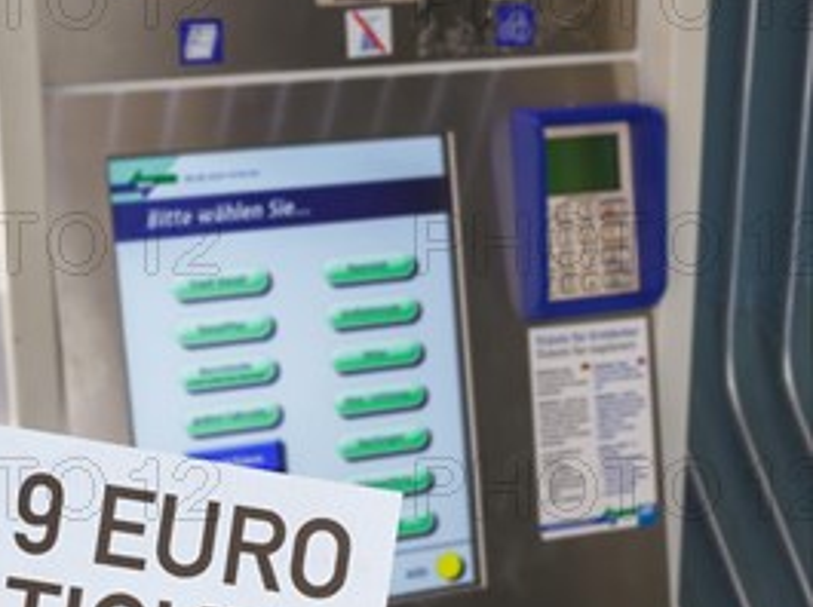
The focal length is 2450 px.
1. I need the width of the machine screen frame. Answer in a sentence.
In reality, the machine screen frame is 0.24 m wide.
